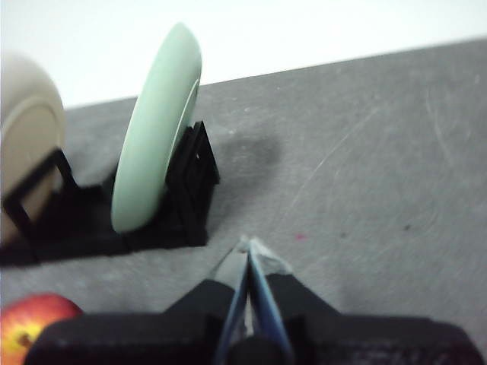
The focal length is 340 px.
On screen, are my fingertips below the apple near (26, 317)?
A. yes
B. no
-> B. no
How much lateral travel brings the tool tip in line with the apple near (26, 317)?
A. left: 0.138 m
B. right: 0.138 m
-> A. left: 0.138 m
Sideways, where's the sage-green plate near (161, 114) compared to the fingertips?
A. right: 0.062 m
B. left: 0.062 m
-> B. left: 0.062 m
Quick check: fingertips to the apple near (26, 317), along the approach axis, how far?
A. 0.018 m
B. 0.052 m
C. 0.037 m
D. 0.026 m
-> B. 0.052 m
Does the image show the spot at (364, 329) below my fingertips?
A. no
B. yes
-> B. yes
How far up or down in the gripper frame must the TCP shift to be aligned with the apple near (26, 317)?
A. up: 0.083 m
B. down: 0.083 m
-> B. down: 0.083 m
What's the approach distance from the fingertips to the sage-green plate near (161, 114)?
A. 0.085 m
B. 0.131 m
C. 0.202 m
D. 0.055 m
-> B. 0.131 m
